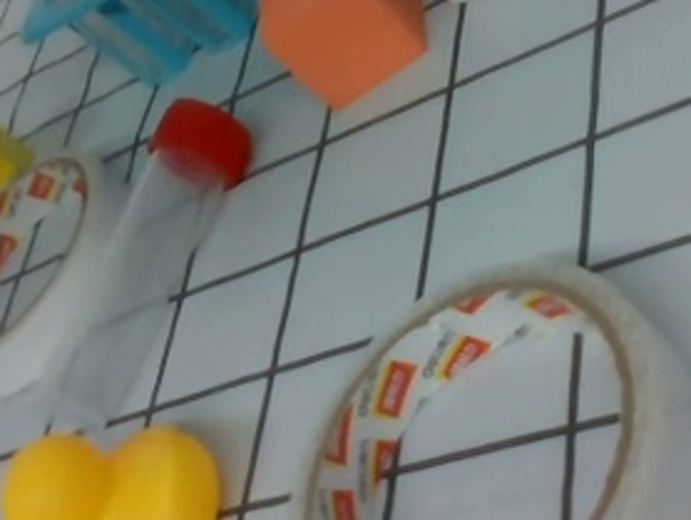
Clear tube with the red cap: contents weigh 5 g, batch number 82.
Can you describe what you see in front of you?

I see two rolls of tape, a clear tube with a red cap, an orange block, a rounded yellow object and a blue object on a white surface with a dark grid.

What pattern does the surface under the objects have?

It has a grid of dark lines on white.

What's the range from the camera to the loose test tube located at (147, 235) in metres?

Somewhere near 0.465 m.

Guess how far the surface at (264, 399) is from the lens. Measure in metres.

Its depth is about 0.391 m.

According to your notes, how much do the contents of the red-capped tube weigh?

5 g

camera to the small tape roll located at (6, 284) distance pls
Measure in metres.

Around 0.520 m.

